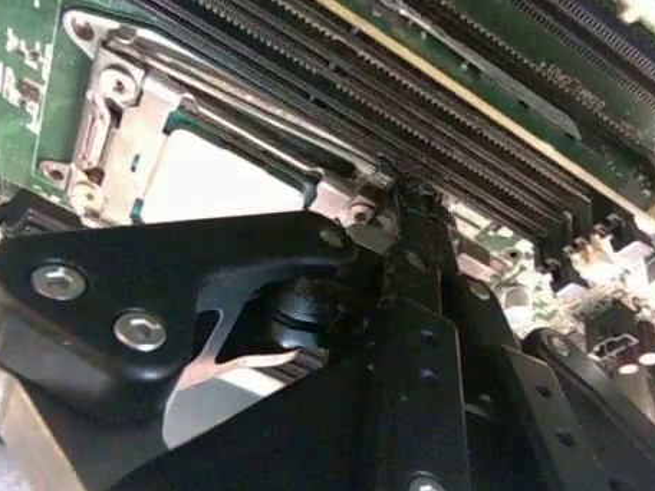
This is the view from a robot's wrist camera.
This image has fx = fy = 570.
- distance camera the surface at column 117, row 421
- about 70 millimeters
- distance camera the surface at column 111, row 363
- about 67 millimeters
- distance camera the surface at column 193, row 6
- about 126 millimeters
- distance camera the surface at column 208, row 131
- about 149 millimeters
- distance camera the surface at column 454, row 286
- about 120 millimeters
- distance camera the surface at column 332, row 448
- about 71 millimeters
